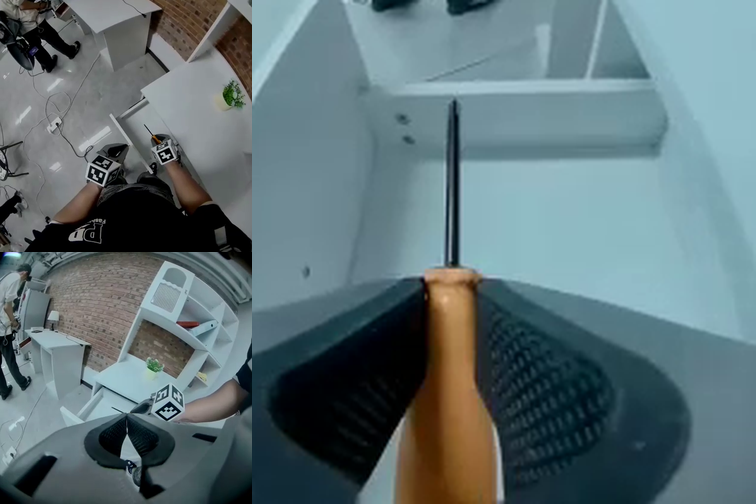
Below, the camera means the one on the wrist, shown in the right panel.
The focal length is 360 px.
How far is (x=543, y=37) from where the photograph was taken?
1.13 metres

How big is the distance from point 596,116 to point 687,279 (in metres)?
0.16

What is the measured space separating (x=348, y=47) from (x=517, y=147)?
185 millimetres

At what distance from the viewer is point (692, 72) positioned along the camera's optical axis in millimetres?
131

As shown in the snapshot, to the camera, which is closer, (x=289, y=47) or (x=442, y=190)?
(x=289, y=47)

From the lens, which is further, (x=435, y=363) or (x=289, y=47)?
(x=289, y=47)

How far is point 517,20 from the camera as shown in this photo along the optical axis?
4.195 feet

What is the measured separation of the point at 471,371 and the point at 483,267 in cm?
19.7

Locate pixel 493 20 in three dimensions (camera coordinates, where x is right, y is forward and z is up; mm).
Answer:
(-25, 1280, 933)

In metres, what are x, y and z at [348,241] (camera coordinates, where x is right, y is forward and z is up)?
(-0.130, 0.300, 0.004)

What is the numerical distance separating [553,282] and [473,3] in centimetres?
143.3

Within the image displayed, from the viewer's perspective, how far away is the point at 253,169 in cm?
15.8

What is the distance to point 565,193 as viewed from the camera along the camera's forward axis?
1.101ft

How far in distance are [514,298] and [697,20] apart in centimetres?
15.9

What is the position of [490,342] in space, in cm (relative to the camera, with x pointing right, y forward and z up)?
(-0.3, 10.7, -2.5)

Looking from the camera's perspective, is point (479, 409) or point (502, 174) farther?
point (502, 174)

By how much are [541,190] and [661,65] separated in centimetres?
20.3

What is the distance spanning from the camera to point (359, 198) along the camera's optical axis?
12.26 inches

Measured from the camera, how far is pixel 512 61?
1.18 metres

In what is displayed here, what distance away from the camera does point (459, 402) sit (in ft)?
0.38

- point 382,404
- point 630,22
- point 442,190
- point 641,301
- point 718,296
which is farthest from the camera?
point 442,190

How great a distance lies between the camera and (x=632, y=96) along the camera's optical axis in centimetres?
29.2

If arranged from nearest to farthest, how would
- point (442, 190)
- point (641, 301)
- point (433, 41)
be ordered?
point (641, 301), point (442, 190), point (433, 41)
